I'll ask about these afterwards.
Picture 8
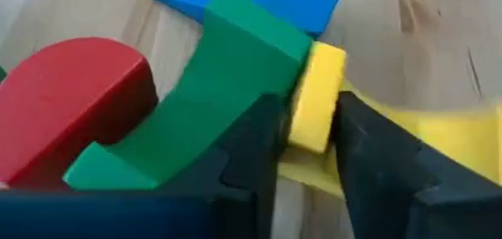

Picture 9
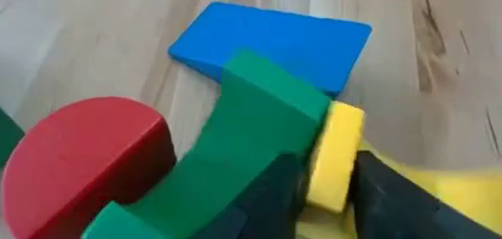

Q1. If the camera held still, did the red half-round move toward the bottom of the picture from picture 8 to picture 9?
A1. yes

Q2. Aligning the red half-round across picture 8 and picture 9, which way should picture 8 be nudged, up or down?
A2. down

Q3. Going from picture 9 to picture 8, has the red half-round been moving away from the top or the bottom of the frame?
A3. the bottom

